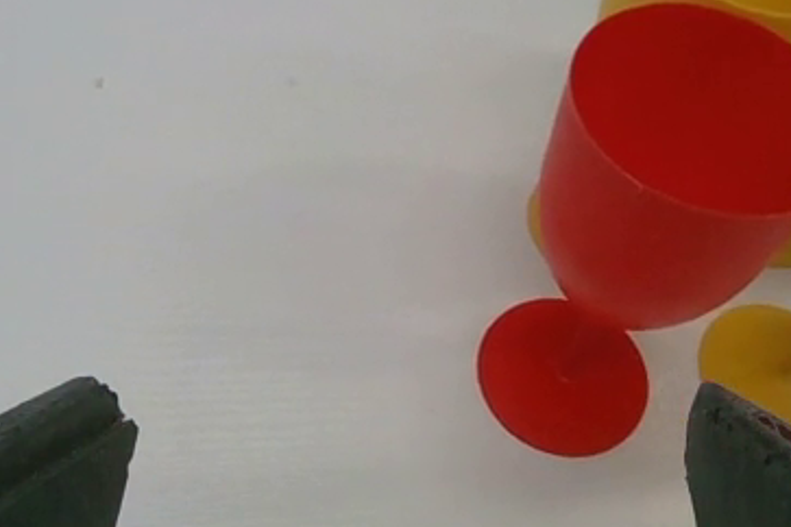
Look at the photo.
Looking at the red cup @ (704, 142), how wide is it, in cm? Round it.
7 centimetres
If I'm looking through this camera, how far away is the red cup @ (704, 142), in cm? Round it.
31 centimetres
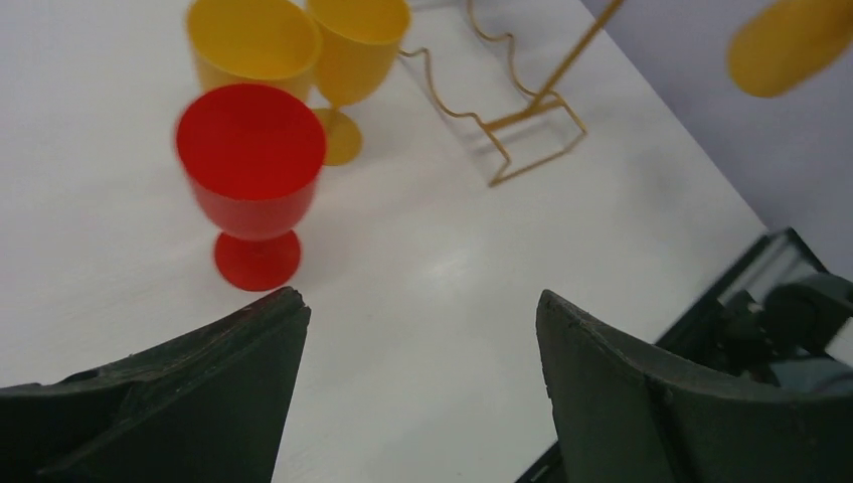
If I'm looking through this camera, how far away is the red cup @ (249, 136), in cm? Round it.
25 centimetres
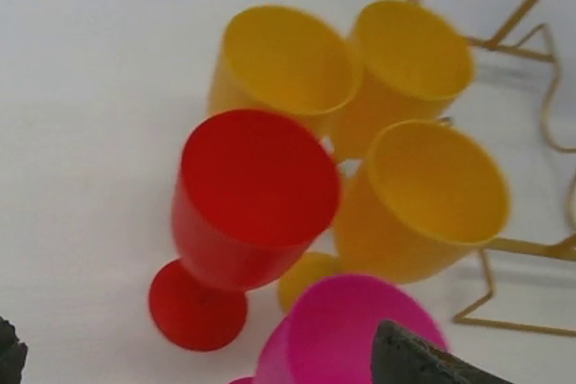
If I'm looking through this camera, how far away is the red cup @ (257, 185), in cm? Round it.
33 centimetres
